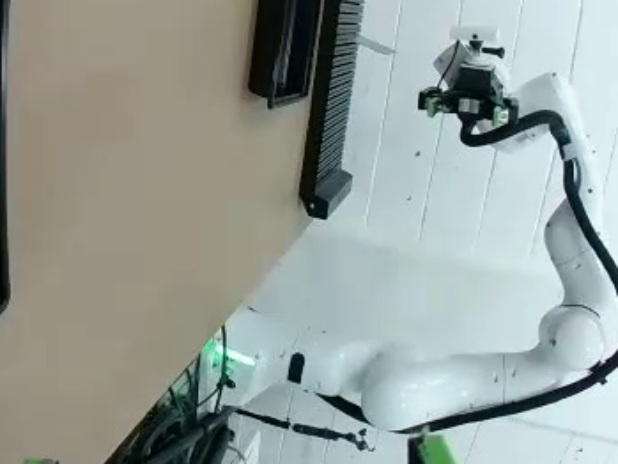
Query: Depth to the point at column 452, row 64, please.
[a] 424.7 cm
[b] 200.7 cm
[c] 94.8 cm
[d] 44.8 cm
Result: [c]
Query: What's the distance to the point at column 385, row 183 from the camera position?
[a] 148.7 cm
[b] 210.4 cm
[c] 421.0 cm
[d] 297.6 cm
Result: [b]
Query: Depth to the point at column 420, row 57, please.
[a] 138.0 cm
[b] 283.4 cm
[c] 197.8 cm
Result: [c]
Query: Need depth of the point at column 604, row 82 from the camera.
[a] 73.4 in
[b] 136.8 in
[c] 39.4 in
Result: [a]
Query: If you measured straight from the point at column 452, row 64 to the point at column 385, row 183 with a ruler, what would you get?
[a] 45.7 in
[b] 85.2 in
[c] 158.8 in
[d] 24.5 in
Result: [a]
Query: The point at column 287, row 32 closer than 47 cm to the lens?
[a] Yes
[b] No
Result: [b]
